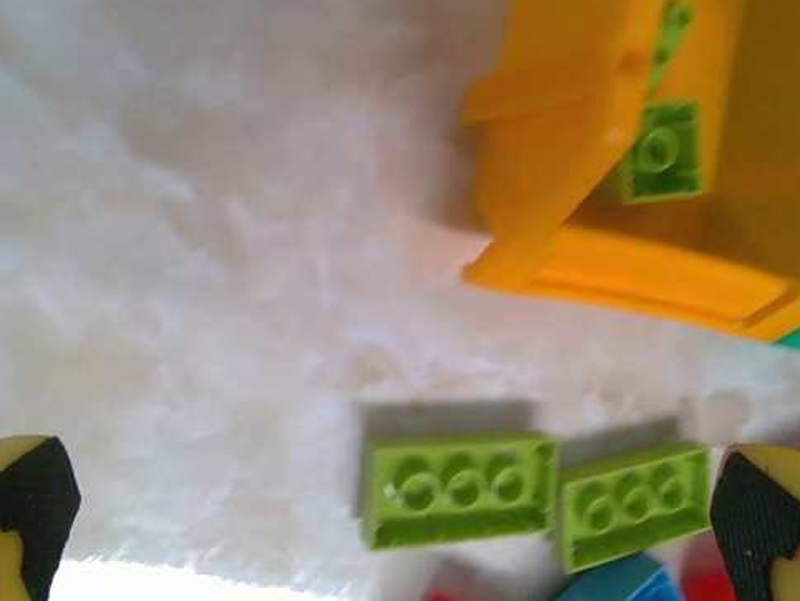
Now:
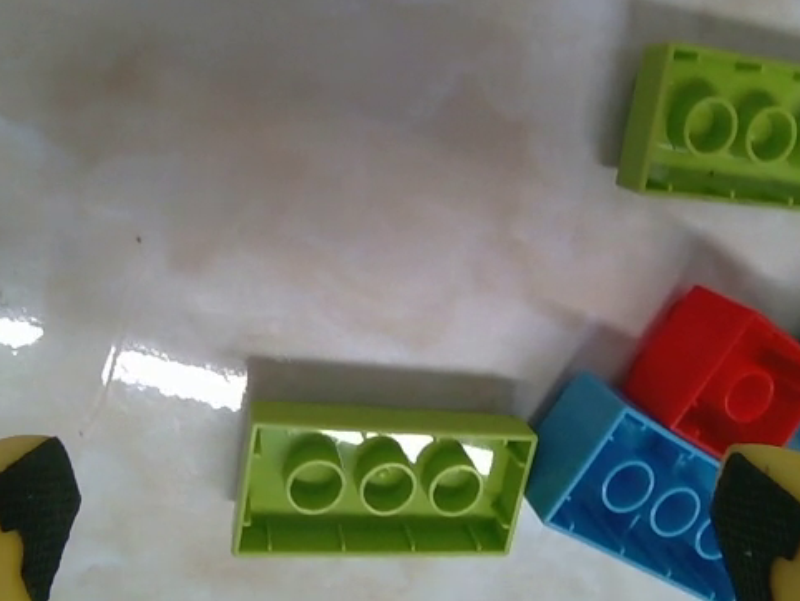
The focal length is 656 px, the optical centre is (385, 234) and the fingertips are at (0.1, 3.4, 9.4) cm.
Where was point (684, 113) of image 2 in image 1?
[397, 488]
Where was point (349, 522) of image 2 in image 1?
out of view
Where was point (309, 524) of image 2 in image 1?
out of view
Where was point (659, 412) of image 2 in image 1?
out of view
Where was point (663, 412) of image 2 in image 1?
out of view
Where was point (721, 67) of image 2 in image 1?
[421, 450]
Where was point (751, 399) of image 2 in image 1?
out of view
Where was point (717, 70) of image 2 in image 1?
[420, 452]
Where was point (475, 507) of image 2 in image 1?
out of view
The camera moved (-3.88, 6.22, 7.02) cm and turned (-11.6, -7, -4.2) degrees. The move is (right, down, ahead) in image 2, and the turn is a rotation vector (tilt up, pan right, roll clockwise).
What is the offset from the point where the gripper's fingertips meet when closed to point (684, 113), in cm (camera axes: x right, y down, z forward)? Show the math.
Match in image 1: (397, 488)
Lens distortion: small
With the camera's turn undone = (397, 488) rotated by (11.6, 7, 4.2) degrees = (462, 349)
Disparity in y = 349 − 113 = 236 px
Pixels from centre = 349 − 234 = 115 px
Depth = (focal length × move down − pixels from centre × move ahead) ÷ disparity = (656 × 6.22 − 115 × 7.02) ÷ 236 = (4080.32 − 807.3) ÷ 236 = 3273.02 ÷ 236 = 13.9 cm
Right of the camera = (x − centre x) × depth ÷ focal length = (684 − 385) × 13.9 ÷ 656 = 6.3 cm
Down from the camera = (y − centre y) × depth ÷ focal length = (113 − 234) × 13.9 ÷ 656 = -2.6 cm
Offset = (right, down, depth) − fingertips = (6.3, -2.6, 13.9) − (0.1, 3.4, 9.4) = (6.2, -6.0, 4.5) cm
Between the fingers? no
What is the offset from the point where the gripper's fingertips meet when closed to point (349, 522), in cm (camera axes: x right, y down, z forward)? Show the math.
Match in image 1: out of view, so can't triangulate
Estimated depth ≈ 14.8 cm
Right of the camera = (x − centre x) × depth ÷ focal length = (349 − 385) × 14.8 ÷ 656 = -0.8 cm
Down from the camera = (y − centre y) × depth ÷ focal length = (522 − 234) × 14.8 ÷ 656 = 6.5 cm
Offset = (right, down, depth) − fingertips = (-0.8, 6.5, 14.8) − (0.1, 3.4, 9.4) = (-0.9, 3.1, 5.4) cm
Between the fingers? no
